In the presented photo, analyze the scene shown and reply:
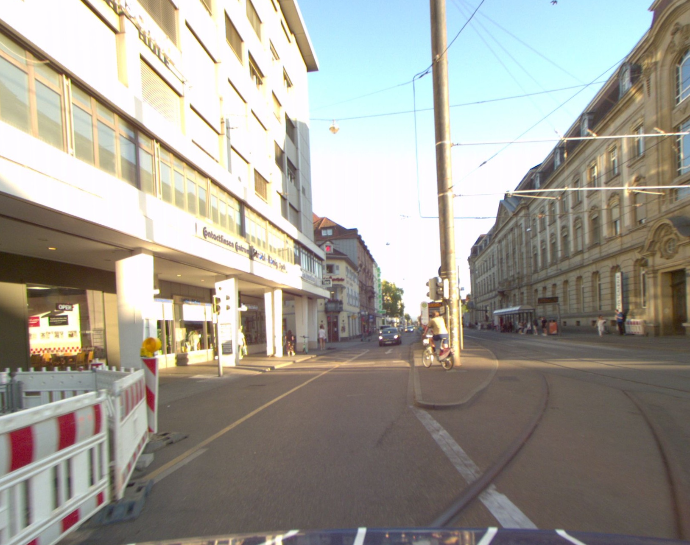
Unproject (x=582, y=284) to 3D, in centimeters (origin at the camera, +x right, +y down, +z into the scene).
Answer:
(2325, 128, 3688)

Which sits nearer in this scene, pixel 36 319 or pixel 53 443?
pixel 53 443

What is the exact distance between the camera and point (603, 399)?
7057 millimetres

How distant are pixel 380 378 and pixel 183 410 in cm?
582

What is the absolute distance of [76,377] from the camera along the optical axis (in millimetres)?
13333

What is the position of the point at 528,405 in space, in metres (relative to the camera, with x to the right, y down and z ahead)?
(3.53, 2.55, 6.96)

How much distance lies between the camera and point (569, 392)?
25.8ft

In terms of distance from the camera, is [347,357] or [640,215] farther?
[640,215]

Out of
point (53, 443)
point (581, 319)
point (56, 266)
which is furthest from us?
point (581, 319)

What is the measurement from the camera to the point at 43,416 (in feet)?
21.3

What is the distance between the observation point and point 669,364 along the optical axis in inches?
431

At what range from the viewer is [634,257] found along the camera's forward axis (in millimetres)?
27415

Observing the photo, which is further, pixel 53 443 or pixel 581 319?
pixel 581 319

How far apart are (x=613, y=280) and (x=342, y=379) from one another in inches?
1131

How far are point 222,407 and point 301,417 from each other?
103 inches

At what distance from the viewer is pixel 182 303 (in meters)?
19.8

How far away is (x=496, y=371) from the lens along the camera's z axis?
1159cm

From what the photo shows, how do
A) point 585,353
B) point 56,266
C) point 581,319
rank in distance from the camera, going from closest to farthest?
point 56,266 → point 585,353 → point 581,319

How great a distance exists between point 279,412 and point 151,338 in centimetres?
598

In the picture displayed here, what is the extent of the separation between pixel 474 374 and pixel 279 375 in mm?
7386

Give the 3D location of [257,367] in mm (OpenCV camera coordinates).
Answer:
(-3954, 4345, 17246)

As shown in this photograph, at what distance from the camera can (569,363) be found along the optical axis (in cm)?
1266

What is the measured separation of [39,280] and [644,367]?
61.5 feet
